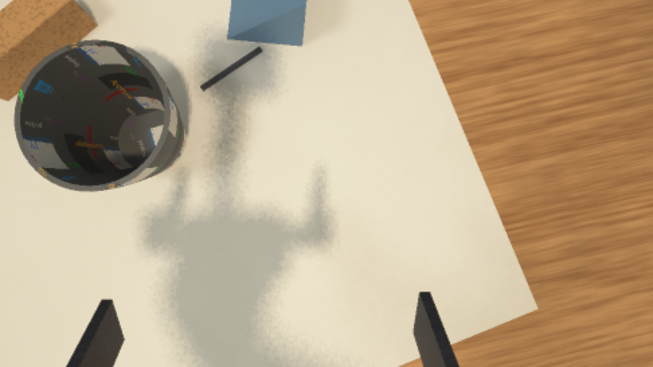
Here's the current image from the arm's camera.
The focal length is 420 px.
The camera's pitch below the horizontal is 85°.
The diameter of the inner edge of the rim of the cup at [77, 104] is 8 centimeters.
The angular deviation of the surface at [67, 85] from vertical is 8°.
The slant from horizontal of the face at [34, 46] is 90°.
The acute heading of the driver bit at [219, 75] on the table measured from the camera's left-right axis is 36°.
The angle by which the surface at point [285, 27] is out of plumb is 0°.
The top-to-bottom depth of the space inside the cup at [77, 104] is 9 centimeters.
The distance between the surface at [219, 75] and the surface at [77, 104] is 10 centimeters.
